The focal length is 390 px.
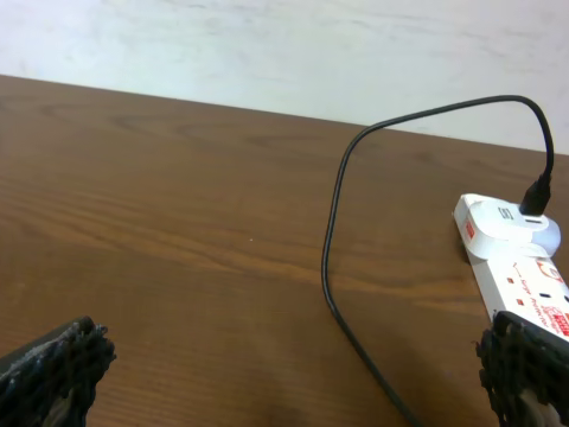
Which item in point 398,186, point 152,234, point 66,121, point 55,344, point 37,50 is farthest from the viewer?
point 37,50

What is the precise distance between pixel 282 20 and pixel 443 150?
11.19 inches

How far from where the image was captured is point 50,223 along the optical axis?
1.149 ft

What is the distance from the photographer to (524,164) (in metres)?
0.502

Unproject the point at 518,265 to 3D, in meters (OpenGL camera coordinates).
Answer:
(0.184, -0.040, -0.299)

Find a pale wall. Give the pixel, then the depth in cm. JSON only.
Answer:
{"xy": [292, 48], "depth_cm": 54.6}

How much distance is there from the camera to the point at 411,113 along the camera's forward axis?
56.2 centimetres

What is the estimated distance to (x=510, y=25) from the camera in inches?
18.90

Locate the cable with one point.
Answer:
(325, 256)

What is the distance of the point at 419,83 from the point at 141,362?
494mm

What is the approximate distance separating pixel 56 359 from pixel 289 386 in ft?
0.617

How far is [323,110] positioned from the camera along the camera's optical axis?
0.585 m

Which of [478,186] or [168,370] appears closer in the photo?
[168,370]

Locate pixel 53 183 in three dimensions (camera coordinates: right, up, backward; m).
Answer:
(-0.241, 0.032, -0.401)

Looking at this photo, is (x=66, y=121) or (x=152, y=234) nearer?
(x=152, y=234)

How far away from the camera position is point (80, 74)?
24.18 inches

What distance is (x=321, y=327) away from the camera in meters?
0.276

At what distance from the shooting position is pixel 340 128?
0.556m

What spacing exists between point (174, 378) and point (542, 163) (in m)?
0.524
